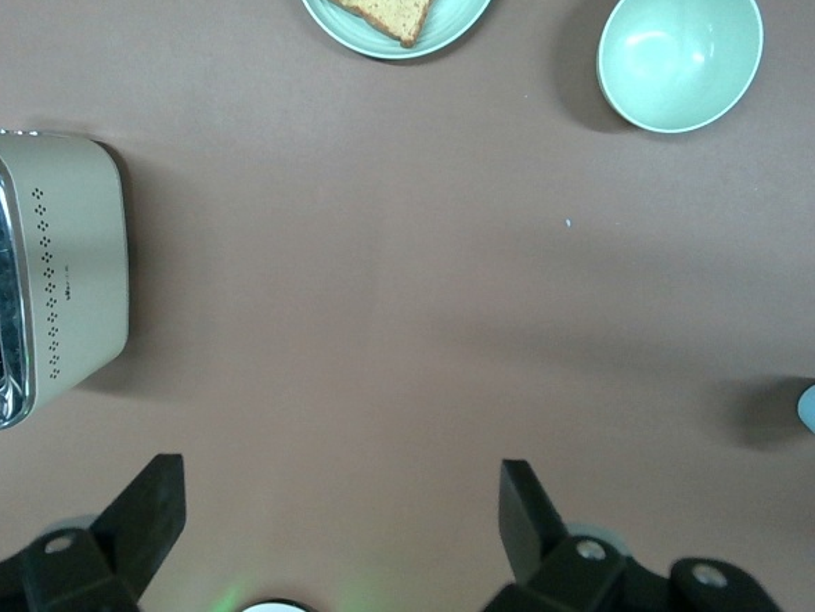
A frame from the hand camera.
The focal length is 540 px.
[request] In order to align with the toaster, should the arm translate left or right? Format: JSON
[reply] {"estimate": "left"}
[request] Estimate how much forward motion is left before the fingertips draw even with the toaster. (Unit: m) Format: JSON
[reply] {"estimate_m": 0.275}
